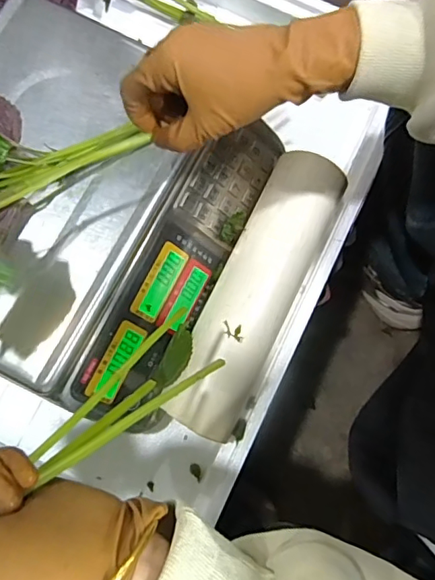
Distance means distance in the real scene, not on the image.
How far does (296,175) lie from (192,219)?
0.108 m

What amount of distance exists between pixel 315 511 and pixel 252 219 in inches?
18.16

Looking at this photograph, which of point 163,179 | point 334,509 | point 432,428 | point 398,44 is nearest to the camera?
point 398,44

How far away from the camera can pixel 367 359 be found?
78.9cm

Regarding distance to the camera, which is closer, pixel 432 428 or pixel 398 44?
pixel 398 44

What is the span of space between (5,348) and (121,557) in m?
0.255

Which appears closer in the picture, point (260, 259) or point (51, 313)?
point (51, 313)

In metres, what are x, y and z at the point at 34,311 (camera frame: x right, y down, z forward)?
(-0.154, 0.018, 0.426)

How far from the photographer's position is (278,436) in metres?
0.763

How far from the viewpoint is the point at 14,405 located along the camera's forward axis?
0.539 metres

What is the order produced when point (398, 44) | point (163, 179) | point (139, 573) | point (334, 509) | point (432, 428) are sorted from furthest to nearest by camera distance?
point (334, 509) → point (163, 179) → point (432, 428) → point (398, 44) → point (139, 573)

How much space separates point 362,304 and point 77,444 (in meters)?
0.616

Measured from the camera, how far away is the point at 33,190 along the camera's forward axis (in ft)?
1.417

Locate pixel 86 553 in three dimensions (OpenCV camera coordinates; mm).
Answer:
(-53, 106, 209)

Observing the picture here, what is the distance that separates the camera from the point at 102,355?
0.453 metres

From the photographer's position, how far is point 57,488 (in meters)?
0.242

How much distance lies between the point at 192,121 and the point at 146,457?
1.129 ft

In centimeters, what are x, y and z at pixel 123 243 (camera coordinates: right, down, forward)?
(-8.1, -4.0, 44.0)

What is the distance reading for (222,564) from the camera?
239mm

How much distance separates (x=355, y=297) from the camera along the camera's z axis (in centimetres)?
78.9

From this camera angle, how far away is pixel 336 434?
77.0 cm

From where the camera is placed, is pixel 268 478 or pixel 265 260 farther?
pixel 268 478

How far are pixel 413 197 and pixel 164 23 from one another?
36.4 centimetres
